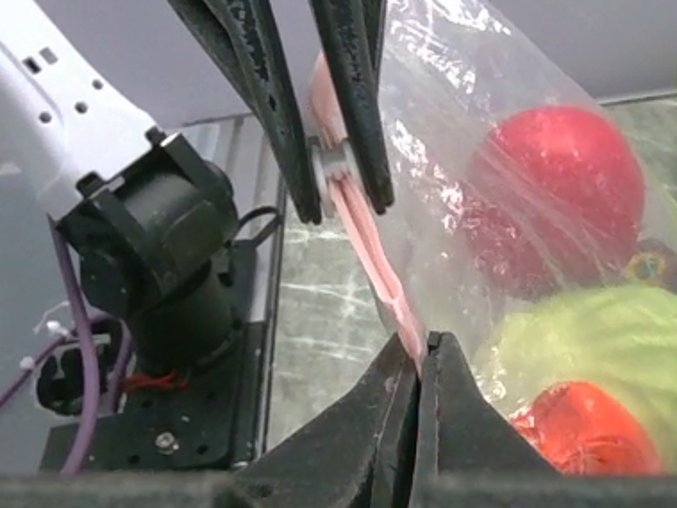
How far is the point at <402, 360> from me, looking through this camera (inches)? Approx. 5.0 inches
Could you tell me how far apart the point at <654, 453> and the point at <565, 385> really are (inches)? Approx. 1.2 inches
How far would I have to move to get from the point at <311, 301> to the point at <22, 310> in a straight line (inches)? Approx. 8.4 inches
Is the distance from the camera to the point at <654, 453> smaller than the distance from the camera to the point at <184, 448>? Yep
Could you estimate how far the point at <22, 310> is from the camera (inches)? Approx. 23.7 inches
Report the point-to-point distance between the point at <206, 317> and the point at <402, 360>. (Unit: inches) Approx. 14.8 inches
